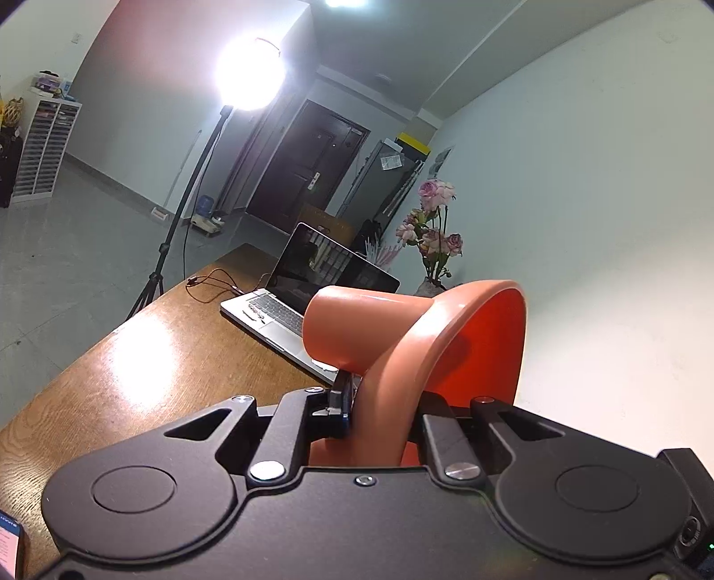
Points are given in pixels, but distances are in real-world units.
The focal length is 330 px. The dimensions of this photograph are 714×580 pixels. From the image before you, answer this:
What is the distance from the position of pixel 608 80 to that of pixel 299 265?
1.327m

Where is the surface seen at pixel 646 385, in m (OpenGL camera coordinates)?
(0.469, -0.153, -0.394)

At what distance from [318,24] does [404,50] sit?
114.7 cm

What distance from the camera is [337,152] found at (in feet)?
15.597

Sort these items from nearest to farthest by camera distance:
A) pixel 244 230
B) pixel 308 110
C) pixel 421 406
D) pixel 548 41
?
pixel 421 406, pixel 548 41, pixel 244 230, pixel 308 110

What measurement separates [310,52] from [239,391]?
443.0 centimetres

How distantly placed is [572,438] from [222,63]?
3.791 m

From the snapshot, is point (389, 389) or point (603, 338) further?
point (603, 338)

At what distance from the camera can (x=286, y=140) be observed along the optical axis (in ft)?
15.109

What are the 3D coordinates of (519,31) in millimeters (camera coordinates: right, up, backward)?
(1012, 1740, -1509)

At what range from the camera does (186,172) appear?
289.2 cm

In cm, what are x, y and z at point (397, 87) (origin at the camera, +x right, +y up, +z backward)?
(41.4, 271.6, -376.9)

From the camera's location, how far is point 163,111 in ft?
8.675

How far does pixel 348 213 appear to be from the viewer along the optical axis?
3.483 meters

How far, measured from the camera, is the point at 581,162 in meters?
0.847

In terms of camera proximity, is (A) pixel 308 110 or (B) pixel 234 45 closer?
(B) pixel 234 45

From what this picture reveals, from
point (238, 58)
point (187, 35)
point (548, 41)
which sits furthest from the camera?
point (187, 35)

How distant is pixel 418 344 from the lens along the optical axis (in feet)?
0.325

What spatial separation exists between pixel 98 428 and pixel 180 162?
3388mm

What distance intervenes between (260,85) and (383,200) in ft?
8.464

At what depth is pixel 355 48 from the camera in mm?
3180

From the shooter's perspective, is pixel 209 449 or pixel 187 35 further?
pixel 187 35

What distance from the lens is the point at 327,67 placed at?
412.6 centimetres
